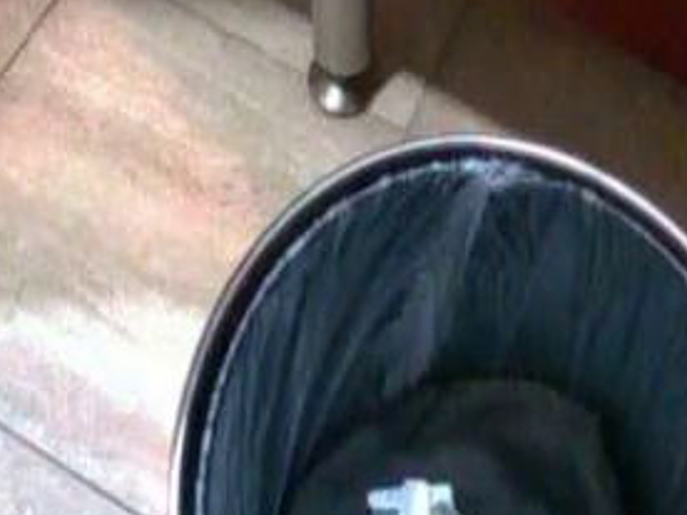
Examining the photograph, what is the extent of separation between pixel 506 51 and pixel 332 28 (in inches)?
6.92

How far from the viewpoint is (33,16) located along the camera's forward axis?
2.406 feet

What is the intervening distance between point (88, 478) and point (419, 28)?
0.400 metres

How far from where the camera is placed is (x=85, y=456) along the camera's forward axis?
573 mm

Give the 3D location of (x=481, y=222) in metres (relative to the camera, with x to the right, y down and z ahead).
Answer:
(0.063, -0.012, 0.366)

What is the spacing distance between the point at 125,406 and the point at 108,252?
10.0 centimetres

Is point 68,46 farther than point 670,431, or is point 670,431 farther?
point 68,46

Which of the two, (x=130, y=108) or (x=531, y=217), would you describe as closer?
(x=531, y=217)

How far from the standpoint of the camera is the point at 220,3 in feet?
2.446

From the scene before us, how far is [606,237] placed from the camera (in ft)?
1.147

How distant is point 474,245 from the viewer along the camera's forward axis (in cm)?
37.7

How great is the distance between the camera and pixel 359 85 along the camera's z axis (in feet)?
2.271

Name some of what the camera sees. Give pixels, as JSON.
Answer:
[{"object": "trash bin", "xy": [210, 409]}]

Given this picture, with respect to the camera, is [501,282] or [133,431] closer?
[501,282]

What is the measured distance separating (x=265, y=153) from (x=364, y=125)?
86mm

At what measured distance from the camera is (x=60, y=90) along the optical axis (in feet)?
2.306

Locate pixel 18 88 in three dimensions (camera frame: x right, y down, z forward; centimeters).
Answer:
(-26.2, -10.1, 70.2)

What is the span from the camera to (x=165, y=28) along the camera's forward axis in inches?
28.85
